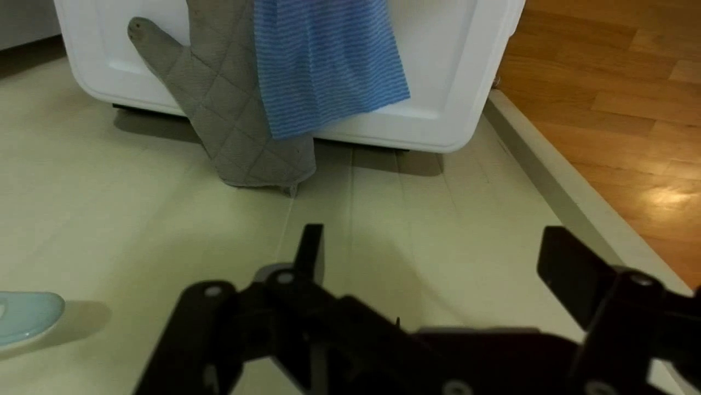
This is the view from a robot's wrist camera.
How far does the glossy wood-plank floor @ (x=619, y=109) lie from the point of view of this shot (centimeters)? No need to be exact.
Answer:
About 127 centimeters from the camera.
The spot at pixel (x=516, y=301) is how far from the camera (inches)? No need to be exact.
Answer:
Maybe 19 inches.
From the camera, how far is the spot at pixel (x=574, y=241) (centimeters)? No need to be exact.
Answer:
Maybe 14 centimeters.
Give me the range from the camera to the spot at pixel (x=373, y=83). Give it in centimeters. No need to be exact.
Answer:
Looks like 54 centimeters.
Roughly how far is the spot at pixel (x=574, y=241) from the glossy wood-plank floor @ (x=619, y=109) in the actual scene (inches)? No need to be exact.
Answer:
That's roughly 55 inches.
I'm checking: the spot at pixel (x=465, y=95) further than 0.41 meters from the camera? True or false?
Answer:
true
